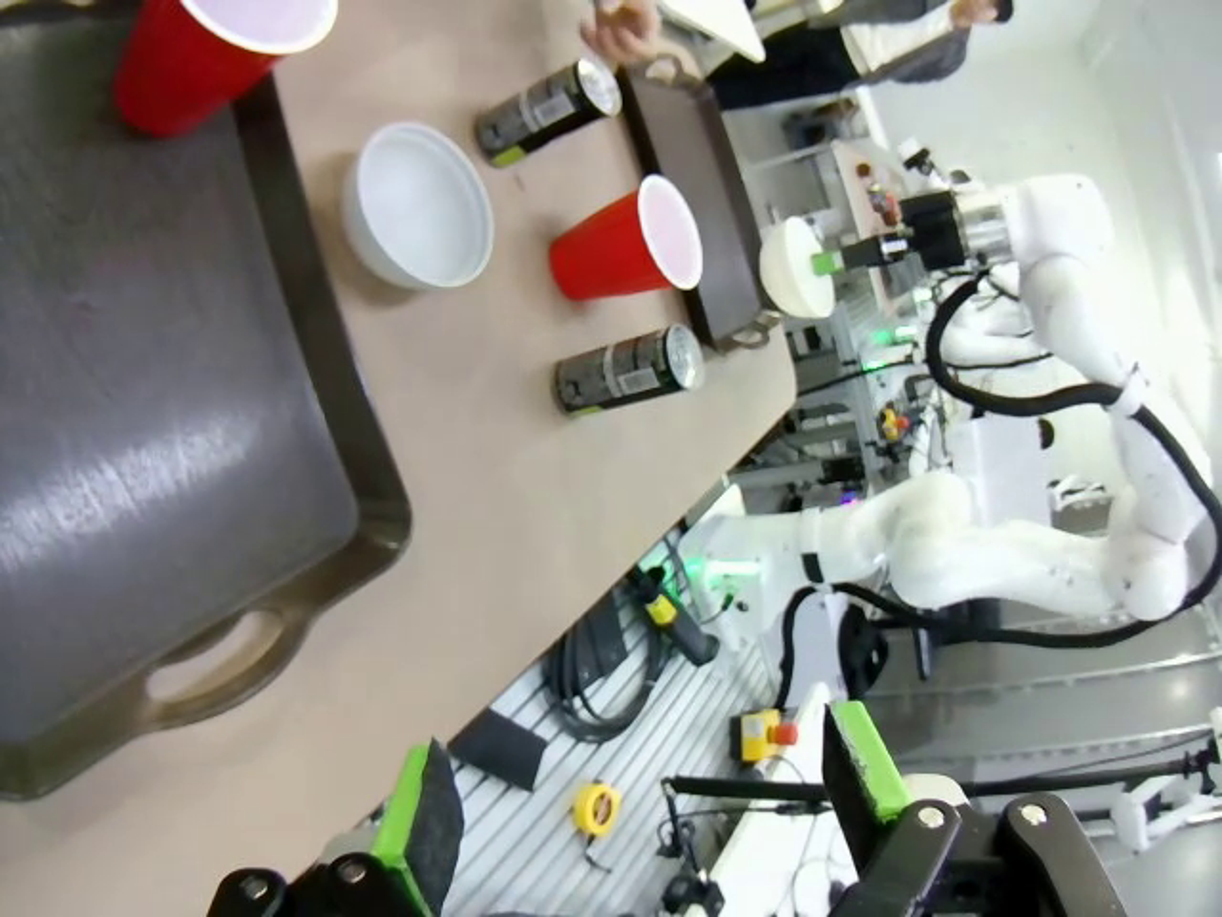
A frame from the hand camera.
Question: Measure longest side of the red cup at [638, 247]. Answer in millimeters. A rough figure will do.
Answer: 128mm

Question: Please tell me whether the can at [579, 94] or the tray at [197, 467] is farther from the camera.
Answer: the can

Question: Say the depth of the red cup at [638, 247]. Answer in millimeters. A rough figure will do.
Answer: 520mm

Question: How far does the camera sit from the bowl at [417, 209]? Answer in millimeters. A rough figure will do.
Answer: 447mm

